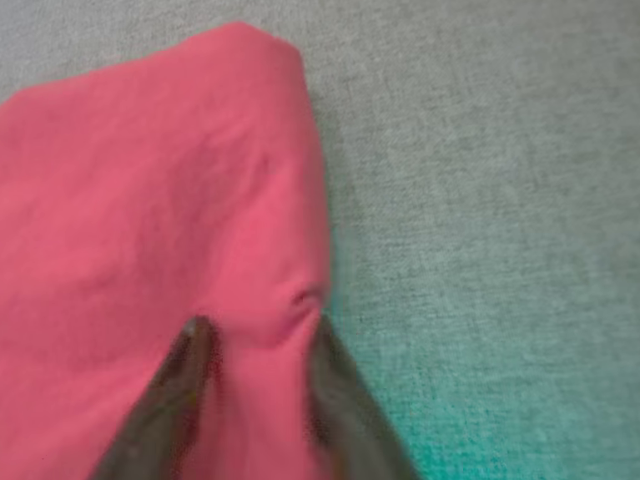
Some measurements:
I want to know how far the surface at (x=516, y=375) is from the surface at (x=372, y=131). ~0.074 meters
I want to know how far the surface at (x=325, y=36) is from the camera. ~0.143 meters
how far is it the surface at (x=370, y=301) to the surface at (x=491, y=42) ~0.082 meters
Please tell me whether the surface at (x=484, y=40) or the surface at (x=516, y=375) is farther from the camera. The surface at (x=484, y=40)
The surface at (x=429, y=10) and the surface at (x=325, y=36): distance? ~0.031 meters
